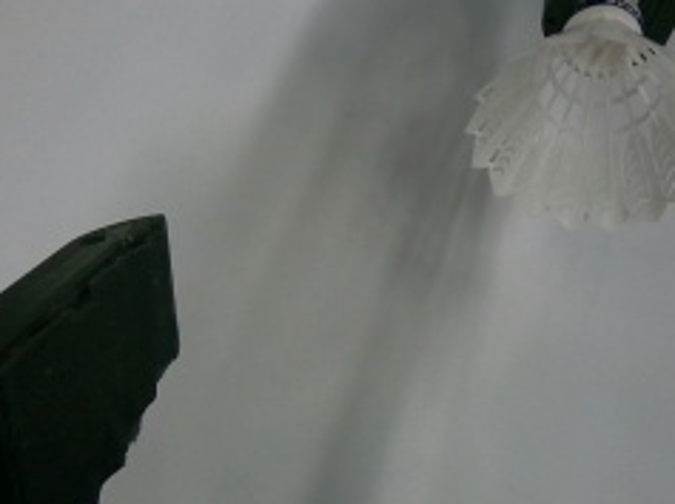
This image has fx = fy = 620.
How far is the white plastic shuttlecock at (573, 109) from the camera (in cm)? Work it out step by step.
Physical size ~ 6.1 cm
Endpoints: (525, 54), (661, 212)
Size in the image = sqrt((661 - 525)**2 + (212 - 54)**2) = 208 px
Distance from the camera = focal length * physical size / size in the image = 620 * 6.1 / 208 = 18.2 cm
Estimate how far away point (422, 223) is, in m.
0.263
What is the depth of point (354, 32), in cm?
30.1
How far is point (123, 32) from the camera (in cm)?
28.9
